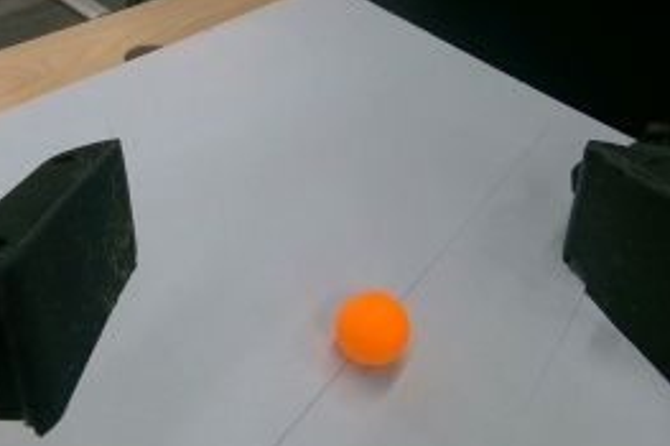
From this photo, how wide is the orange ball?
My estimate is 3.7 centimetres.
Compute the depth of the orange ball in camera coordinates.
28.6 centimetres.
